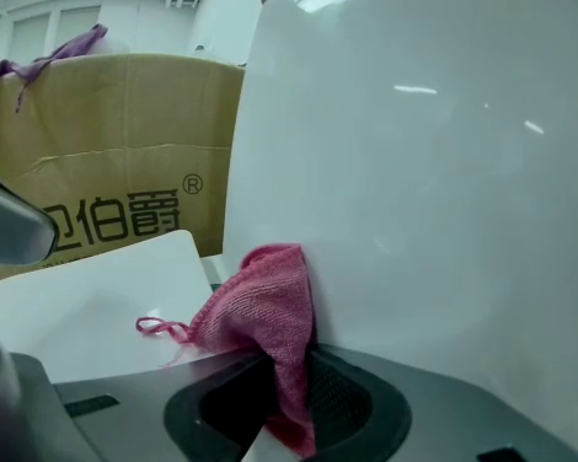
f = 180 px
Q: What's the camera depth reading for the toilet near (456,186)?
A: 4.5 cm from the camera.
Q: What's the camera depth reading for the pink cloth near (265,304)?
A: 9.1 cm from the camera.
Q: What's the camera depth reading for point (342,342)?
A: 8.7 cm from the camera.
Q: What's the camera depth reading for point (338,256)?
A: 8.8 cm from the camera.
